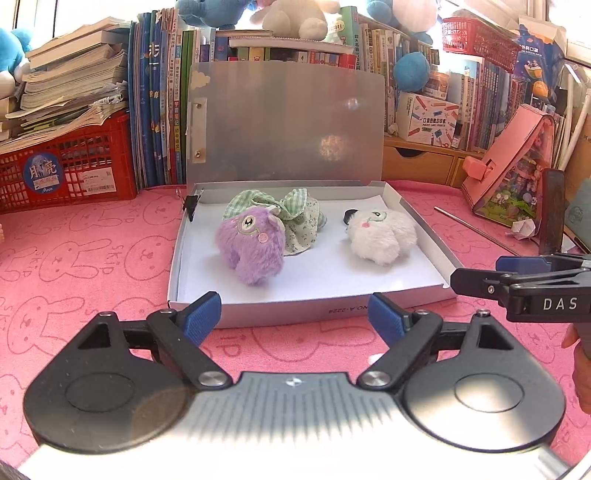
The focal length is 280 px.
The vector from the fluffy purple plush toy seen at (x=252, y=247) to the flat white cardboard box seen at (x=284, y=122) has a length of 24.3 centimetres.
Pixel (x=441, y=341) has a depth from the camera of 8.6 centimetres.
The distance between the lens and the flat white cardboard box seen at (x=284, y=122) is 40.3 centimetres.
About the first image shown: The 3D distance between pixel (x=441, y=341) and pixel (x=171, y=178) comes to 44.3 centimetres.
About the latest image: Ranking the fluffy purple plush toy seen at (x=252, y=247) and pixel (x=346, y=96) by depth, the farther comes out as pixel (x=346, y=96).
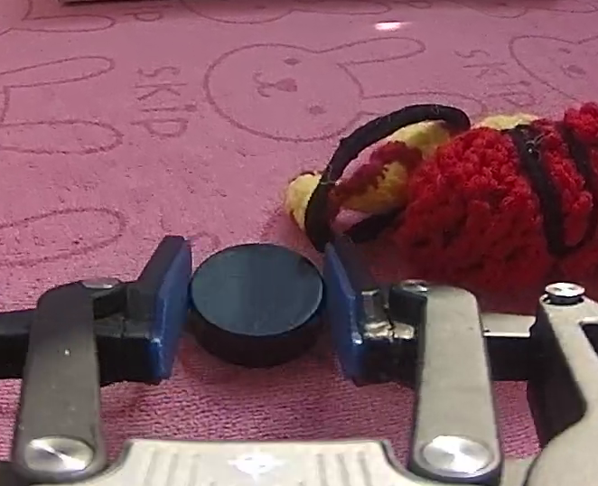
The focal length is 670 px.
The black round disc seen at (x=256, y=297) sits 14.7 centimetres from the camera.
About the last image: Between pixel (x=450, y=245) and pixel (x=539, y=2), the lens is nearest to pixel (x=450, y=245).
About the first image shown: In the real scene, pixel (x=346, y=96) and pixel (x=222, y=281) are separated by 33.8 centimetres, point to point.
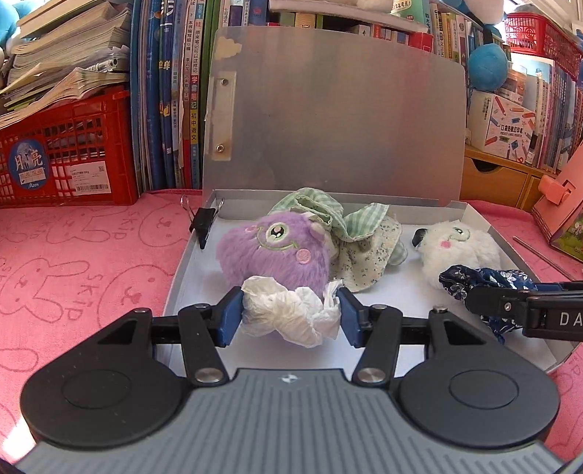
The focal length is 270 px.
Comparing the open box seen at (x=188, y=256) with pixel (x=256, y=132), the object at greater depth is pixel (x=256, y=132).
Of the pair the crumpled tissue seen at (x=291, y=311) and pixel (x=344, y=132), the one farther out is pixel (x=344, y=132).
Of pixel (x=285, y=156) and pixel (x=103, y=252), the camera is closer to pixel (x=103, y=252).
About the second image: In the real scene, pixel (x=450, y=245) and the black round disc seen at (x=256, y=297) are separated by 5.0 centimetres, point to point.
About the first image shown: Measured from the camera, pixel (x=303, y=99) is 39.7 centimetres away.
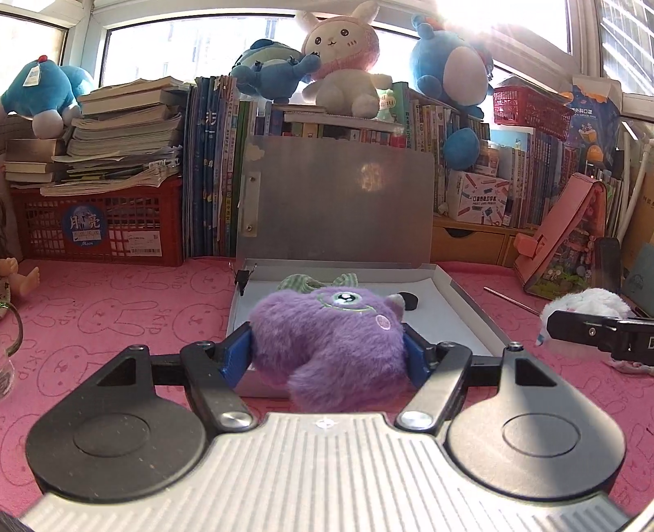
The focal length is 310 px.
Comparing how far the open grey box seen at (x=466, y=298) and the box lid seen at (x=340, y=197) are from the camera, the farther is the box lid.
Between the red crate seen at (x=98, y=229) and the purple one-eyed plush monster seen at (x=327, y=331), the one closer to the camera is the purple one-eyed plush monster.
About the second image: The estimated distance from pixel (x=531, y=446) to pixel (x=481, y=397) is 7.8 centimetres.
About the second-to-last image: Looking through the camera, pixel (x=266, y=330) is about 13.1 centimetres away.
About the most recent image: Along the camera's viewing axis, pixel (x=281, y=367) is 11.9 centimetres out.
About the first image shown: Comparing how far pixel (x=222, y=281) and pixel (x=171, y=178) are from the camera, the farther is pixel (x=171, y=178).
